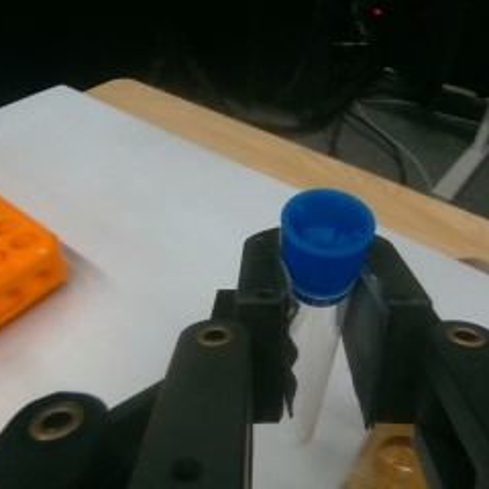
Quick one: depth of the blue cap? Measure in cm. Number only.
7.0
how wide the blue cap is? Measure in cm. Number only.
1.3
